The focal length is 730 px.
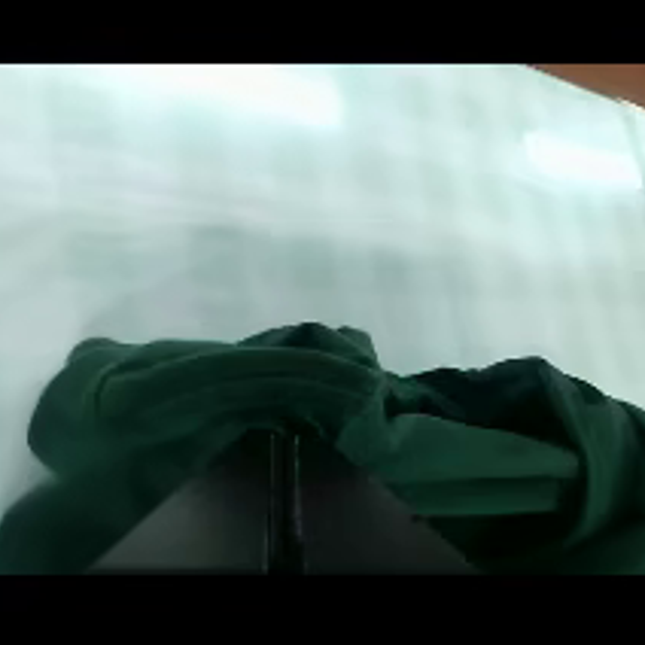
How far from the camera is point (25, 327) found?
1.196 feet

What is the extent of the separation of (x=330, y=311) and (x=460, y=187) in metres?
0.209

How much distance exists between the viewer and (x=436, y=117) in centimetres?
64.4

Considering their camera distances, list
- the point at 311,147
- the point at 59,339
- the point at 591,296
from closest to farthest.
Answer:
the point at 59,339
the point at 311,147
the point at 591,296

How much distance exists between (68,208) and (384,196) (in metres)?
0.258

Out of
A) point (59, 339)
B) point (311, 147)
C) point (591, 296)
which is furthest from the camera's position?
point (591, 296)

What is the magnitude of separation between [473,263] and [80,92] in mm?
341

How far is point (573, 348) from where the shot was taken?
2.228ft

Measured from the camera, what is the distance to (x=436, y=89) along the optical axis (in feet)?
2.148

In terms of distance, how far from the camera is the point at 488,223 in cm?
64.8

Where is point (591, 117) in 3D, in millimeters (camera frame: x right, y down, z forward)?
(299, -229, 827)

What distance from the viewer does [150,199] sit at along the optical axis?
1.427ft

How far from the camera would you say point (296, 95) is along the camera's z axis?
1.772 feet

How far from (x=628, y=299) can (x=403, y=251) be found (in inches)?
12.83

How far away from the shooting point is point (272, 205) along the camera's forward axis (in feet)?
1.626

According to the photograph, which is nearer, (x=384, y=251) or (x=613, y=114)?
(x=384, y=251)

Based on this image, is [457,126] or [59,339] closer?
[59,339]

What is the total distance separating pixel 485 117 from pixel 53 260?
17.91 inches

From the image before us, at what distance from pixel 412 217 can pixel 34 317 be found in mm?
318

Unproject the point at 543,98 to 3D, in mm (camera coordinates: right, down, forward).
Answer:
(228, -232, 769)

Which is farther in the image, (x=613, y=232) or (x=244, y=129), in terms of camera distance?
(x=613, y=232)

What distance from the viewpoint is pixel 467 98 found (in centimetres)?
68.1

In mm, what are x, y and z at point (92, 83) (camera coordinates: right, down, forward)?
(-137, -143, 432)
